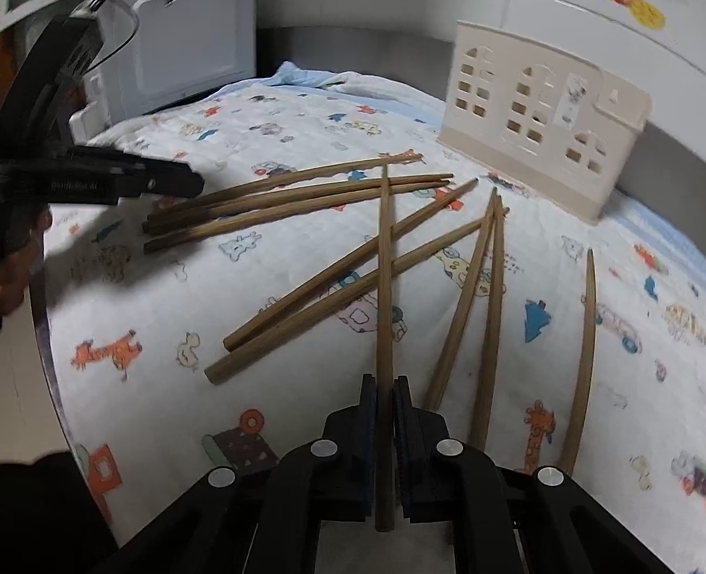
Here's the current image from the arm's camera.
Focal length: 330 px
| the point at (x=645, y=172)/the point at (x=293, y=245) farther from lens | the point at (x=645, y=172) |
| the point at (x=357, y=477) distance to camera | 6.7 centimeters |
| farther from camera (the point at (x=118, y=147) vs the point at (x=229, y=368)) | the point at (x=118, y=147) |
| estimated depth of the point at (x=167, y=127) | 36.4 centimeters |
| the point at (x=333, y=46) depth from viewpoint | 44.7 centimeters |
